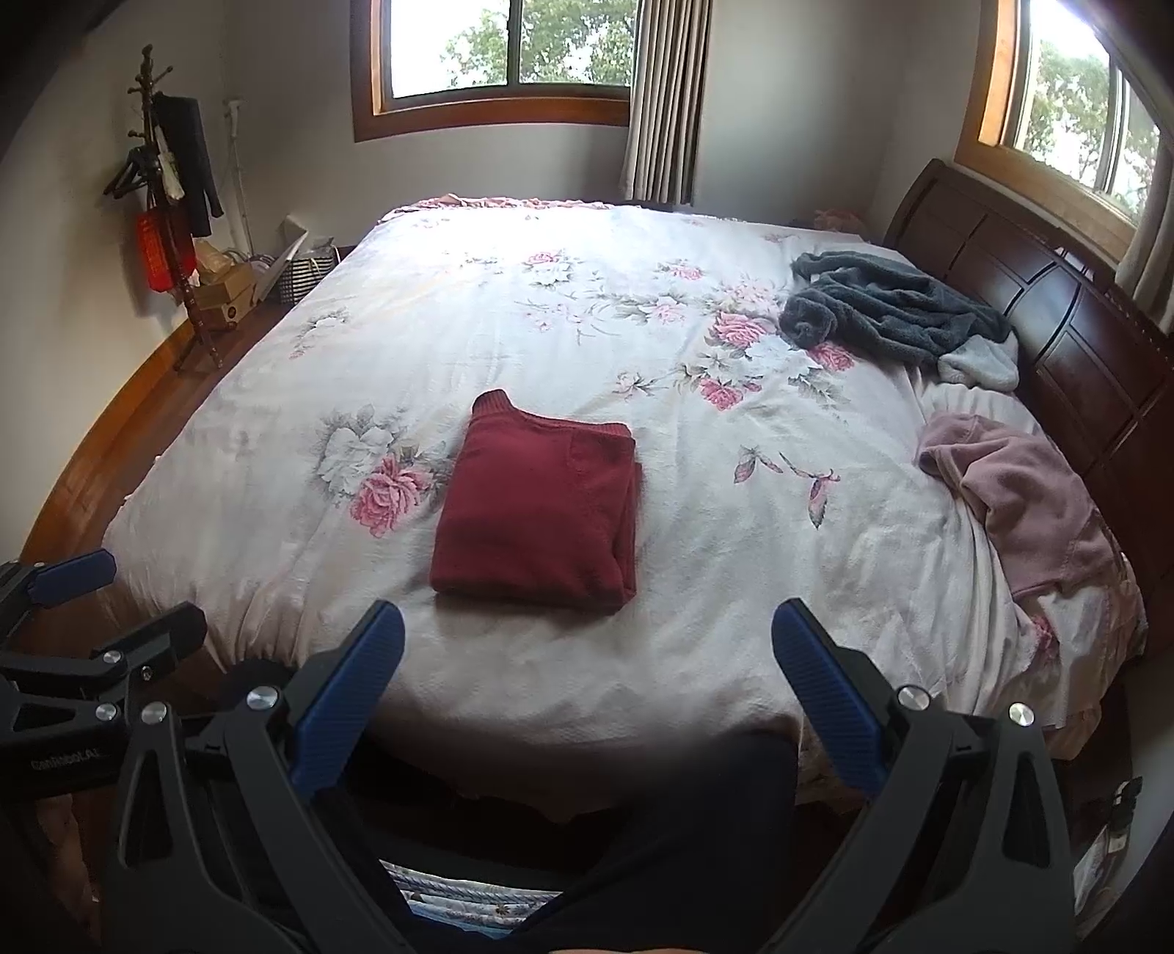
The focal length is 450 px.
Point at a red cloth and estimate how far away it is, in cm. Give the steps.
Location: (540, 498)
Endpoints: (447, 488), (634, 510)
Size in the image = sqrt((634 - 447)**2 + (510 - 488)**2) = 188 px
True size ~ 23.3 cm
Depth = focal length * true size / size in the image = 450 * 23.3 / 188 = 55.8 cm
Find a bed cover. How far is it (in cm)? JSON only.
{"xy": [295, 501], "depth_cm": 55.0}
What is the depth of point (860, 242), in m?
1.308
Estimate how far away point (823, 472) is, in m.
0.633
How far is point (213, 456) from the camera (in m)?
0.588
